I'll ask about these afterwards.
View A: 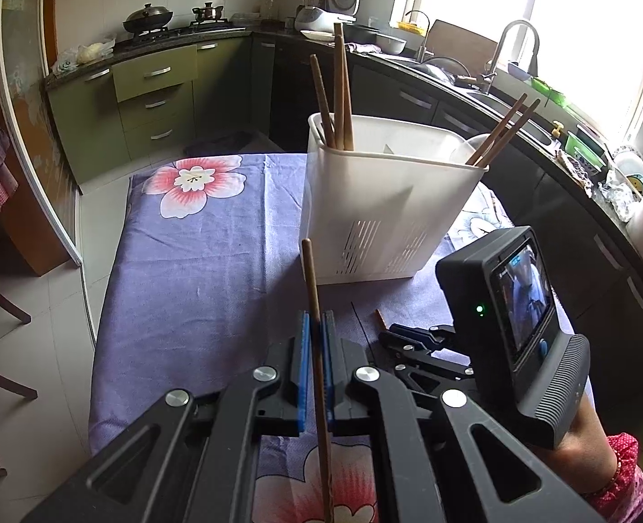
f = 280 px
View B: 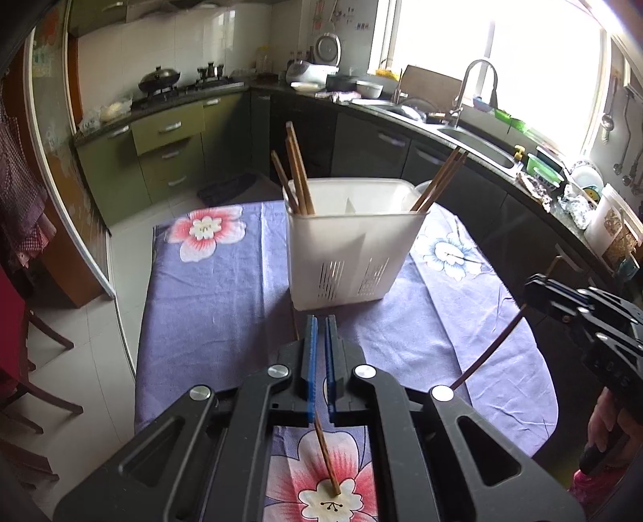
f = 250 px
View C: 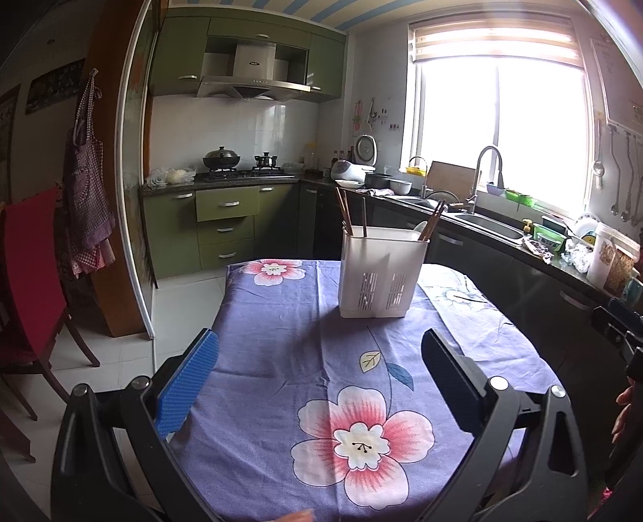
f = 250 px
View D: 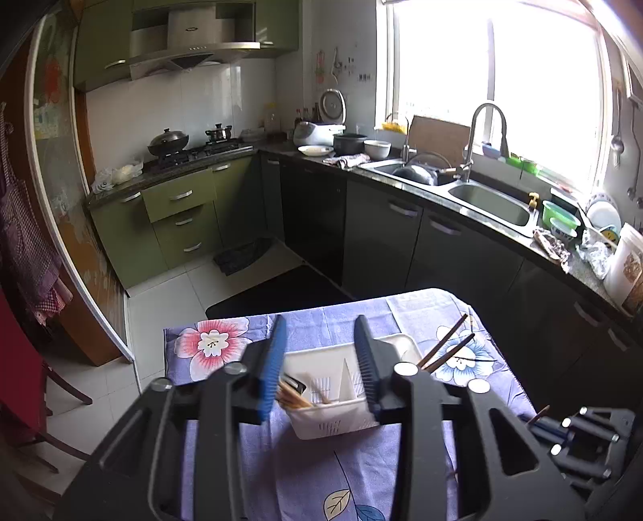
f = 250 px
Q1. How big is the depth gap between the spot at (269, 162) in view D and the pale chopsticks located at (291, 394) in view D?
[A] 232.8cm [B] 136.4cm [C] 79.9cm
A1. B

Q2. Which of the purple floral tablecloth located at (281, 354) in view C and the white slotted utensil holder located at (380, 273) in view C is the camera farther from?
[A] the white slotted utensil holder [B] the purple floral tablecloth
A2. A

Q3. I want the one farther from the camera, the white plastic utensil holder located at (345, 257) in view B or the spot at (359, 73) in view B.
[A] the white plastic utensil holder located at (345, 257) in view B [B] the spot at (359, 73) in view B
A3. B

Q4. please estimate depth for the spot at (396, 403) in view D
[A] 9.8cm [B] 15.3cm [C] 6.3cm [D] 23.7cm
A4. C

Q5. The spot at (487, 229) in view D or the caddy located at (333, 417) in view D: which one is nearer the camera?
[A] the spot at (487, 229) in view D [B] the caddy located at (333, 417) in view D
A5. B

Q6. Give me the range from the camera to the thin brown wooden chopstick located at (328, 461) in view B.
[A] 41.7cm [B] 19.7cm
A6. B

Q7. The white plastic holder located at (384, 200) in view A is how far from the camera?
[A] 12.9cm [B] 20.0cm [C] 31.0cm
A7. B

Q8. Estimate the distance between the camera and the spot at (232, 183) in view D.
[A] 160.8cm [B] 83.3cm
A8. A

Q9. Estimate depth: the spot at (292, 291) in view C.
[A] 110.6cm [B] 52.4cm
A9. B

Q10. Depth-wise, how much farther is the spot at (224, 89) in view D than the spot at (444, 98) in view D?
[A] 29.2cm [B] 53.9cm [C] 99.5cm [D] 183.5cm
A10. B

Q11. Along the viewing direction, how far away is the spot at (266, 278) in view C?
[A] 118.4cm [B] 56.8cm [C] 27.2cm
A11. B

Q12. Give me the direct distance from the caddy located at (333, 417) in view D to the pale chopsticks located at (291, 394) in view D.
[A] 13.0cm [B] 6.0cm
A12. B

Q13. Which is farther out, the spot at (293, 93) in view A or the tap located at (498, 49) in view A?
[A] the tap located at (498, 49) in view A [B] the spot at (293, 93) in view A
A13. B

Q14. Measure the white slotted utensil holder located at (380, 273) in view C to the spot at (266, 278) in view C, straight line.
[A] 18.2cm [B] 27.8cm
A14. B

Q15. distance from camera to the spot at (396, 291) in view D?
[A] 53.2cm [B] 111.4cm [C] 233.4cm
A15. B

